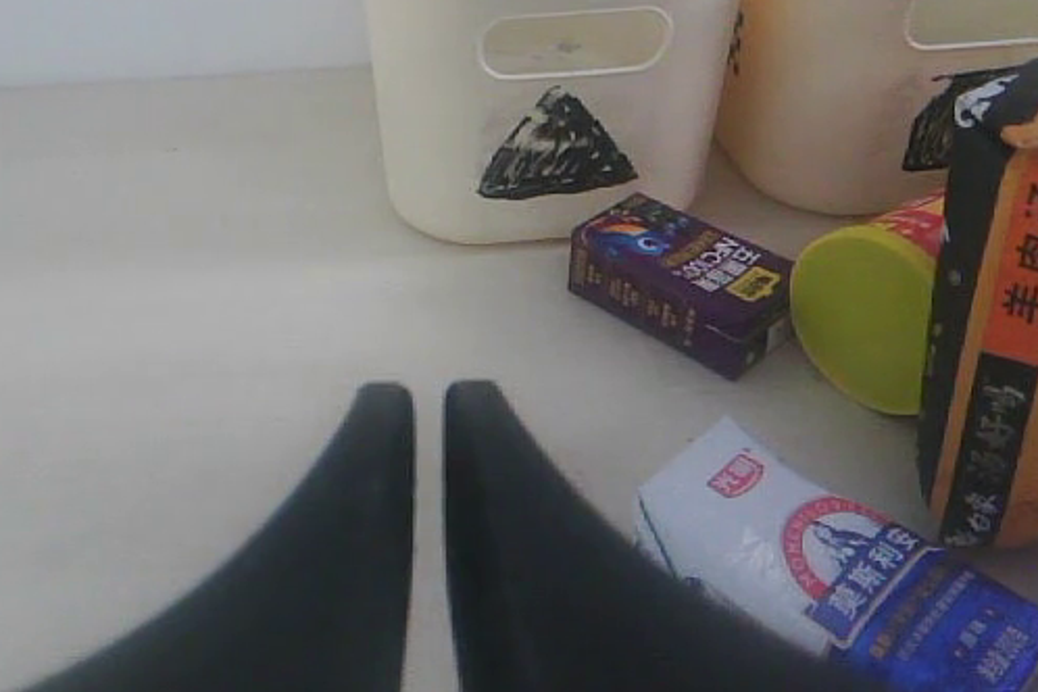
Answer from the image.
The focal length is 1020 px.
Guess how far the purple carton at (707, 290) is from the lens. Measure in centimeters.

Close to 40 cm.

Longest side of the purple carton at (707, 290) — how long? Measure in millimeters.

Around 93 mm, longest side.

